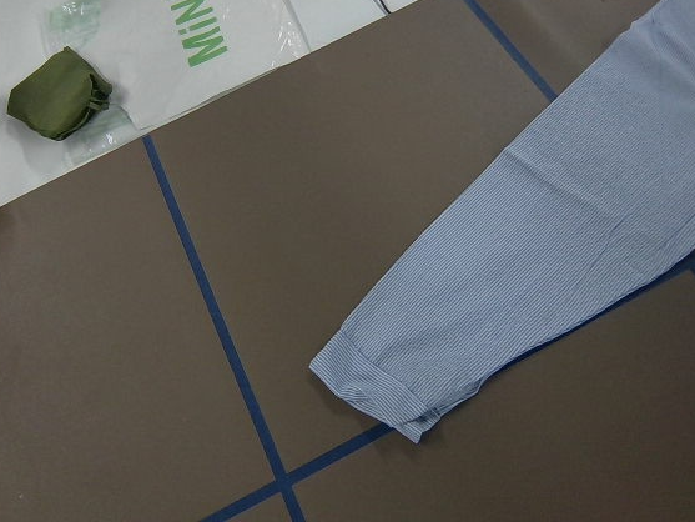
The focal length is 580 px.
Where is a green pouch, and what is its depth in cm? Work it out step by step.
Position in the image: (59, 98)
Edge pixels: (27, 124), (94, 70)
Size in pixels = sqrt((94 - 27)^2 + (124 - 70)^2) = 86 px
Real size: about 11.3 cm
Distance from the camera = focal length * real size / size in pixels = 580 * 11.3 / 86 = 76.2 cm
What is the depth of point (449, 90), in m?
0.620
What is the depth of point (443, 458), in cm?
47.4
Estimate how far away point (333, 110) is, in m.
0.631
